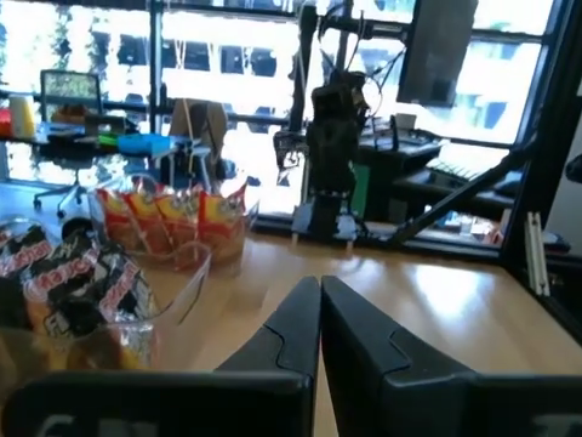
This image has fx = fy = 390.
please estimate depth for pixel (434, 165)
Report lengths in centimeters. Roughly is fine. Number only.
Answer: 119
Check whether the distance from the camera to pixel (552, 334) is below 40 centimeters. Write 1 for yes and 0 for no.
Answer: 0
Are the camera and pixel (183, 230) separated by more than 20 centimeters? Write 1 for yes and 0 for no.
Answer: 1
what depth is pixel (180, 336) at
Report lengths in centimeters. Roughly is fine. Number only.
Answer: 45
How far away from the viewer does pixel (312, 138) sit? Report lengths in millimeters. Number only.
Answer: 575
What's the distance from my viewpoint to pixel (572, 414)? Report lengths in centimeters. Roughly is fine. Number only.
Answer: 4
